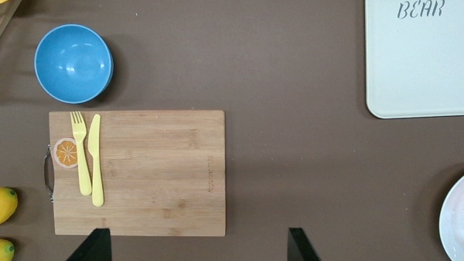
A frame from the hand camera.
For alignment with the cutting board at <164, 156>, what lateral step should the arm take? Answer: Left by 9.2 cm
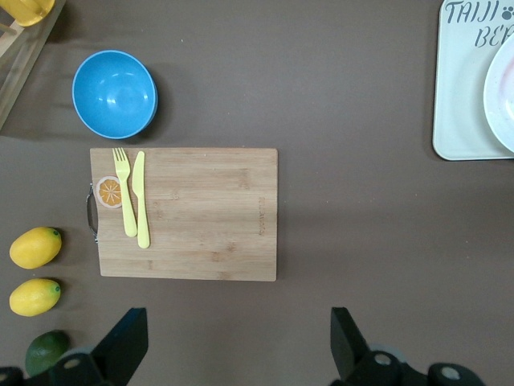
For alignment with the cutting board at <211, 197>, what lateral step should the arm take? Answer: Left by 7.4 cm
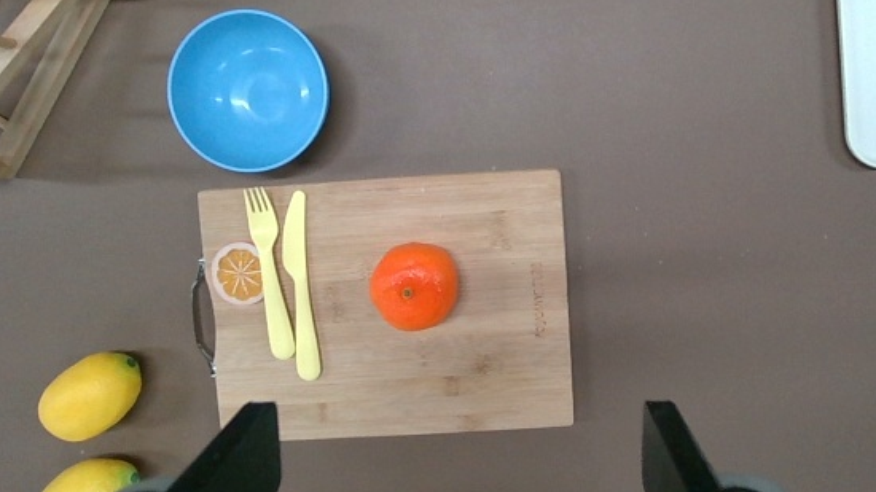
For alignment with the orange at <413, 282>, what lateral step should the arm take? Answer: Left by 6.2 cm
